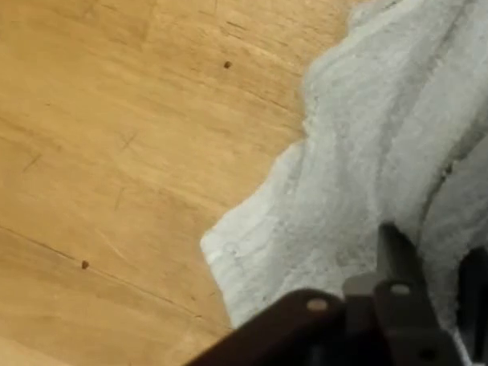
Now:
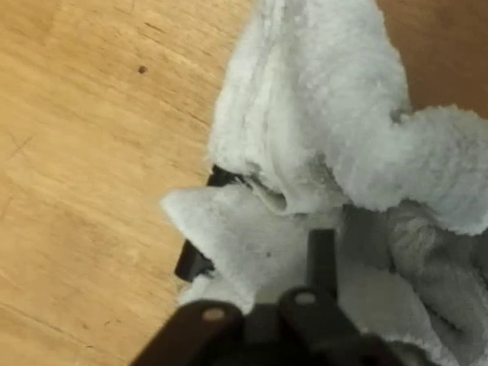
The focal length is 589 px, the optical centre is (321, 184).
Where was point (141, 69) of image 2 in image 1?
[226, 64]
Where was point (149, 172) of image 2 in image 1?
[239, 157]
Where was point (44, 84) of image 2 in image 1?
[144, 85]
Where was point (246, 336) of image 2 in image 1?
on the gripper
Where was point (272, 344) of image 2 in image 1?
on the gripper
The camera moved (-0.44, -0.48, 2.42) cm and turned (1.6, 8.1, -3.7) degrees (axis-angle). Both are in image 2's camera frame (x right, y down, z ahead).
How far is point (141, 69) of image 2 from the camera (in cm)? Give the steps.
Same point in image 1: (226, 64)
Lens distortion: small
Without the rotation = (226, 64) rotated by (-1.6, -8.1, 3.7) degrees = (147, 69)
Disparity in x = 147 - 141 = 6 px, too small to triangulate
Depth ≈ 32.7 cm
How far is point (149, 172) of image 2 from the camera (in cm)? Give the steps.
Same point in image 1: (239, 157)
Lens distortion: small
Without the rotation = (239, 157) rotated by (-1.6, -8.1, 3.7) degrees = (153, 165)
Disparity in y = 165 - 172 = -7 px, too small to triangulate
Depth ≈ 33.9 cm
